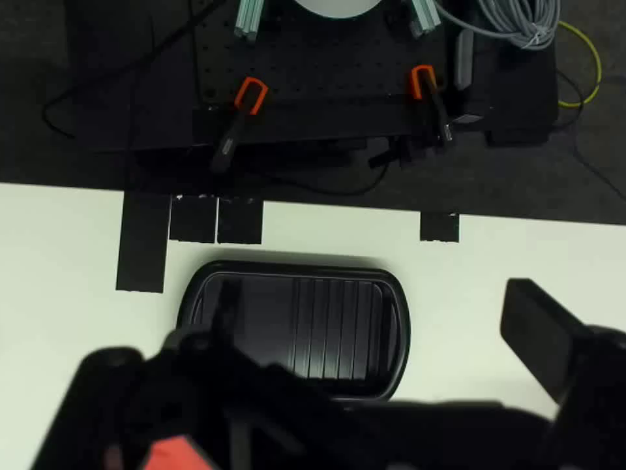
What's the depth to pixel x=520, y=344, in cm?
Roughly 15.3 centimetres.

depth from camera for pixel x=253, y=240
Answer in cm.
Roughly 53.3 centimetres.

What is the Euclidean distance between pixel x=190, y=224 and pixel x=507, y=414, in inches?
Roughly 17.9 inches.

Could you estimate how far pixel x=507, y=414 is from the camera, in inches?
Roughly 3.9 inches.

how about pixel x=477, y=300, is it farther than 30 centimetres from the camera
Yes.

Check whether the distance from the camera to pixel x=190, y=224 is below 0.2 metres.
No.

